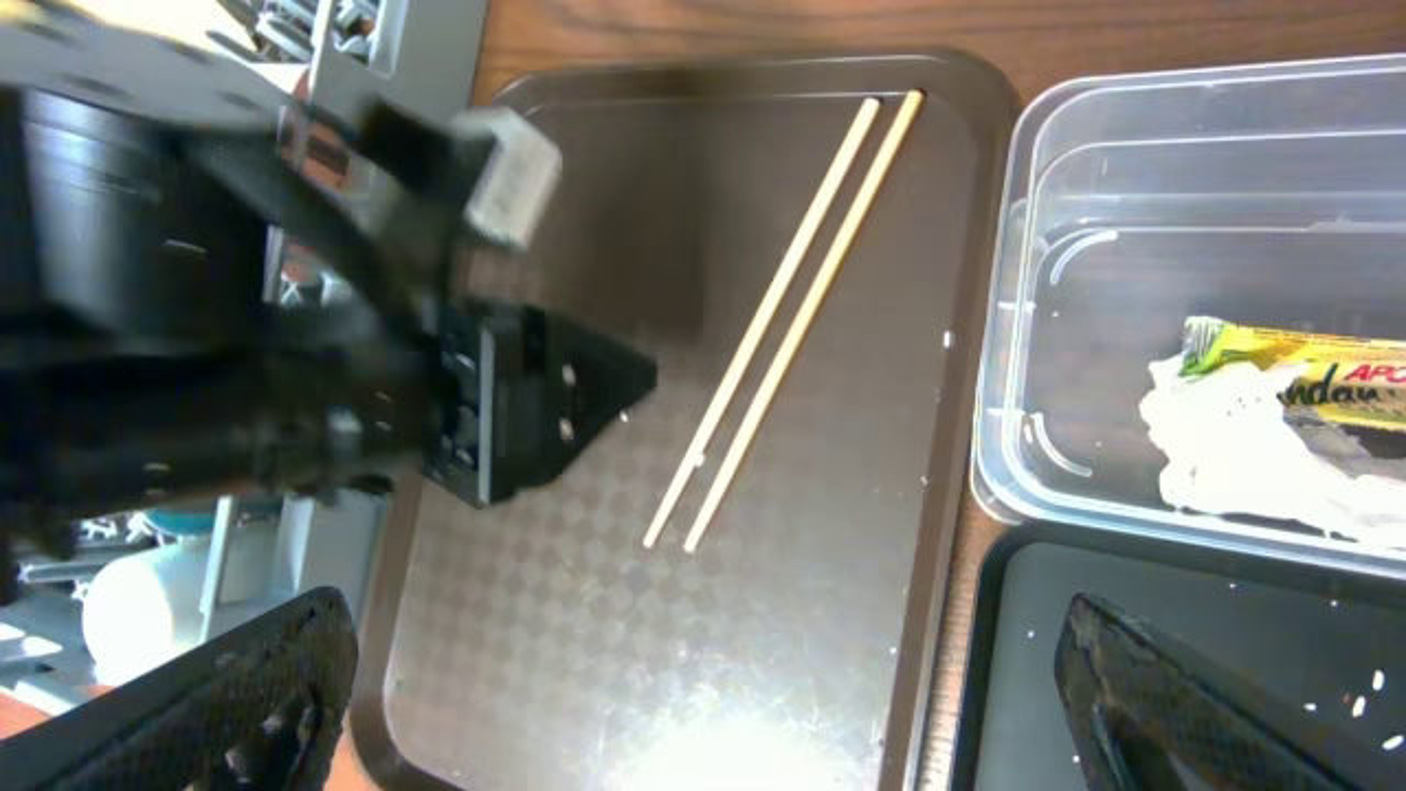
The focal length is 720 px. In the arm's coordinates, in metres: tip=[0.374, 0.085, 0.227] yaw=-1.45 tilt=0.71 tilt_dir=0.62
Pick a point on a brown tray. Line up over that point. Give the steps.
Brown tray: at (587, 662)
Going straight down, the gripper lands at: (902, 564)
Offset right in the image ≈ -0.152 m
Offset up in the image ≈ -0.051 m
Image right, in the arm's axes = (cos(yaw), sin(yaw)) = (cos(-1.45), sin(-1.45)) = (0.121, -0.993)
Image up, in the arm's axes = (-sin(yaw), cos(yaw)) = (0.993, 0.121)
Move = offset right × image right + offset up × image up = -0.152 × (0.121, -0.993) + (-0.051) × (0.993, 0.121) = (-0.069, 0.145) m
Goal = tip + move = (0.374, 0.085) + (-0.069, 0.145) = (0.305, 0.230) m
Length of the move = √((-0.069)² + 0.145²) = 0.161 m
Lined up already (within 0.02 m)? 0.161 ≥ 0.02, so no
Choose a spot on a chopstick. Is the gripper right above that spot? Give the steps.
Chopstick: at (895, 135)
Going straight down, the gripper lands at: (902, 564)
Offset right in the image ≈ 0.006 m
Offset up in the image ≈ 0.196 m
Image right, in the arm's axes = (cos(yaw), sin(yaw)) = (cos(-1.45), sin(-1.45)) = (0.121, -0.993)
Image up, in the arm's axes = (-sin(yaw), cos(yaw)) = (0.993, 0.121)
Move = offset right × image right + offset up × image up = 0.006 × (0.121, -0.993) + 0.196 × (0.993, 0.121) = (0.195, 0.018) m
Goal = tip + move = (0.374, 0.085) + (0.195, 0.018) = (0.569, 0.103) m
Length of the move = √(0.195² + 0.018²) = 0.196 m
Lined up (within 0.02 m)? 0.196 ≥ 0.02, so no
